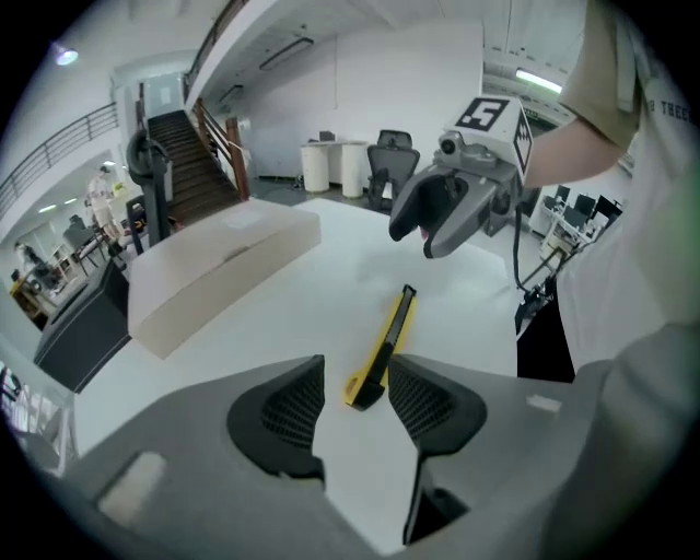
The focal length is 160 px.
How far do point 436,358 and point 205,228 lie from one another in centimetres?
41.7

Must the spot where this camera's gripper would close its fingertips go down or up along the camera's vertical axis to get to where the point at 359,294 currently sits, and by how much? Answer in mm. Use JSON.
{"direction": "up", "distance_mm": 26}

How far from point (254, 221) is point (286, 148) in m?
3.833

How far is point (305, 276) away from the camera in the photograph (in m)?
0.243

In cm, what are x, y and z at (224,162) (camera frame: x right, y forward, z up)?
(-277.6, 260.9, 243.8)

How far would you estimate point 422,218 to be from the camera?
19.3 centimetres

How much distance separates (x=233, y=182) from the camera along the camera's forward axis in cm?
232.2

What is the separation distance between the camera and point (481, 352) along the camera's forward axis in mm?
157

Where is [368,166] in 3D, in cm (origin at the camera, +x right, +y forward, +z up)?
(20.5, 203.0, 149.1)

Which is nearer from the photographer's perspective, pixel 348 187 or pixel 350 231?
pixel 350 231

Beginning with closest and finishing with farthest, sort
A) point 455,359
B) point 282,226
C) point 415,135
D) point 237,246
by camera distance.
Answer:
point 455,359 → point 237,246 → point 282,226 → point 415,135

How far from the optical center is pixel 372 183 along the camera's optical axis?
172.1cm

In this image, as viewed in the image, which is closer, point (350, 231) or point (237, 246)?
point (237, 246)

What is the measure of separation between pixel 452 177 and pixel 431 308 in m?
0.166

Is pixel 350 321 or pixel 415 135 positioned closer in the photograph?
pixel 350 321

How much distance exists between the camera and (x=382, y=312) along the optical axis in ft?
0.665

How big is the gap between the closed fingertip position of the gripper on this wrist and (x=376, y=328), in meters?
0.078

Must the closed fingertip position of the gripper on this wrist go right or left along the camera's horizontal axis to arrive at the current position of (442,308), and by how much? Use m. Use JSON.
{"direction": "right", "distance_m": 0.114}

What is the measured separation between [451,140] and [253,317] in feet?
1.001

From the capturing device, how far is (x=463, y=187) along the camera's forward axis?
0.444 feet

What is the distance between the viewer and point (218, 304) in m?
0.171

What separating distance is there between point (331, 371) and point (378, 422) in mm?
64

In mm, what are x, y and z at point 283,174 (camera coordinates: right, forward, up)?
(-1592, 3286, 2312)

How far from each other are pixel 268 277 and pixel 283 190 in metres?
3.033

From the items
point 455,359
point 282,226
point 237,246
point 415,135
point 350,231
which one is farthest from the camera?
point 415,135

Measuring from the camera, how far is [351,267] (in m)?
0.265

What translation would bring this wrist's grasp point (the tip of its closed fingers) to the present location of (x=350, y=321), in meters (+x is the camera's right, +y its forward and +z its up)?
(-0.011, 0.081, -0.001)
